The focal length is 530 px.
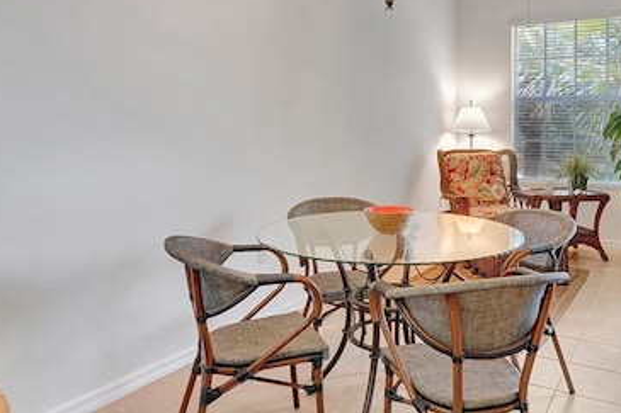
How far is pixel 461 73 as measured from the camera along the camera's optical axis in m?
5.73

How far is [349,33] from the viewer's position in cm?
383

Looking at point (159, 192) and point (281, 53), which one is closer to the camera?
point (159, 192)

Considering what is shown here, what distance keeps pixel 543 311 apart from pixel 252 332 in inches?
42.9

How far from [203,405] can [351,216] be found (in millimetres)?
1218

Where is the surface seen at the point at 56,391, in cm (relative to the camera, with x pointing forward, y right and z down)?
(238, -101, 74)

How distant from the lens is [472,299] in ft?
4.94

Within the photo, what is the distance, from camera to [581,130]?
516cm

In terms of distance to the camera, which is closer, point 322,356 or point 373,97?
point 322,356

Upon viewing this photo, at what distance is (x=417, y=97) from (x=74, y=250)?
11.3 feet

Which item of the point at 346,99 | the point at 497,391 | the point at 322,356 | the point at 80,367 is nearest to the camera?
the point at 497,391

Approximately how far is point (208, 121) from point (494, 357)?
74.9 inches

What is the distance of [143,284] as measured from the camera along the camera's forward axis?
2.67m

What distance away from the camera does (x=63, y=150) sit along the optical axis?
7.49 ft

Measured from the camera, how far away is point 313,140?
3.57 m

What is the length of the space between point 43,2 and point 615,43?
4.97m

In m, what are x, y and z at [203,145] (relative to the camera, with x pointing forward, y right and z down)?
(2.84, -0.55, -0.33)

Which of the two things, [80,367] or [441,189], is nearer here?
[80,367]

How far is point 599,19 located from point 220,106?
413cm

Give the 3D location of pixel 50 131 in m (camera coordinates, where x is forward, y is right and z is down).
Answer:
(2.23, -1.03, -0.31)

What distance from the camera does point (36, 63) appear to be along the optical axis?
2.15 m

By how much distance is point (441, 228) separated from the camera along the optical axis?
2.48m

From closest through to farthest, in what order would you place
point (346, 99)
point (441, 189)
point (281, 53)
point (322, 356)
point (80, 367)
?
point (322, 356)
point (80, 367)
point (281, 53)
point (346, 99)
point (441, 189)
